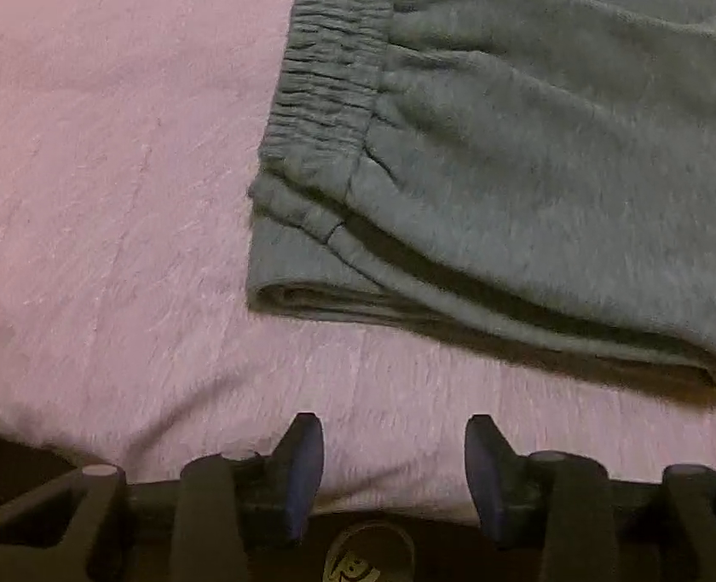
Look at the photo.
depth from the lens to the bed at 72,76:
15.0 in
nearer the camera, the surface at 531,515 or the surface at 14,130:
the surface at 531,515
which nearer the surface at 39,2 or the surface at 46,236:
the surface at 46,236
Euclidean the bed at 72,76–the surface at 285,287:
8.7 in
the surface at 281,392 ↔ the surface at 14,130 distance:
9.9 in
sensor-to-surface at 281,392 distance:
12.4 in
